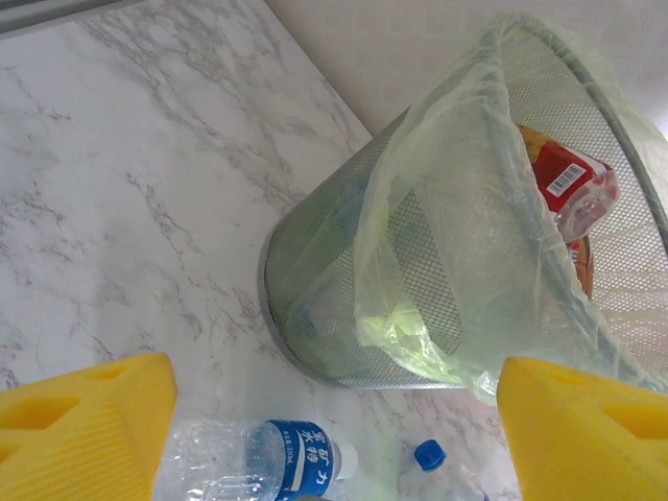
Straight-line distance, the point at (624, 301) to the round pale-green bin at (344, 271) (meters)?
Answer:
Approx. 0.229 m.
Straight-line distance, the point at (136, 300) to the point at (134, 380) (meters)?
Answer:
Approx. 0.284 m.
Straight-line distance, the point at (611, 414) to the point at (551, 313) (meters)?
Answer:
Approx. 0.127 m.
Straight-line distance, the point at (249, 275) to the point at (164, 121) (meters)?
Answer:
Approx. 0.174 m.
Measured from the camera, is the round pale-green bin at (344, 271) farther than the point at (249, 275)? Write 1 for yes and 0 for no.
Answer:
0
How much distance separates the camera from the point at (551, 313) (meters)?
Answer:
Approx. 0.184 m.
